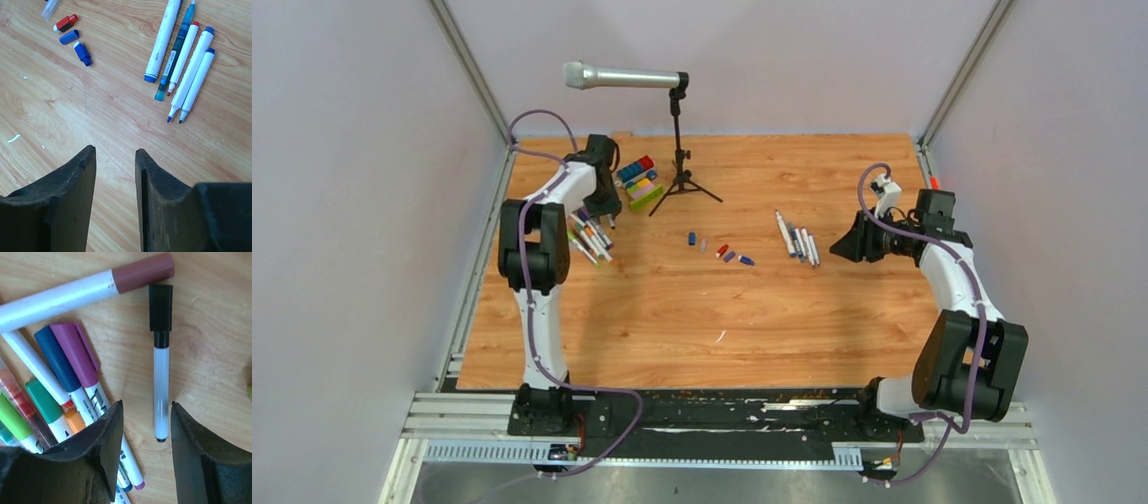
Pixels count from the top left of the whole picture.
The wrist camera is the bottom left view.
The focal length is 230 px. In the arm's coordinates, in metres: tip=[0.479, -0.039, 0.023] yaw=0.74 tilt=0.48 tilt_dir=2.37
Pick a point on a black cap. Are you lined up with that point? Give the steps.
Black cap: at (160, 309)
Where the gripper would land: (147, 401)
Error right in the picture: about 0.006 m
Error up in the picture: about 0.063 m
Picture right, in the arm's axes = (cos(yaw), sin(yaw)) = (cos(0.74), sin(0.74)) = (0.738, 0.674)
Picture up, in the arm's axes = (-sin(yaw), cos(yaw)) = (-0.674, 0.738)
Move = error right * picture right + error up * picture up = 0.006 * (0.738, 0.674) + 0.063 * (-0.674, 0.738) = (-0.038, 0.051) m
Target = tip + move = (0.479, -0.039) + (-0.038, 0.051) = (0.441, 0.012) m
Distance to move = sqrt((-0.038)^2 + 0.051^2) = 0.064 m
Lined up (within 0.02 m)? 0.064 >= 0.02, so no
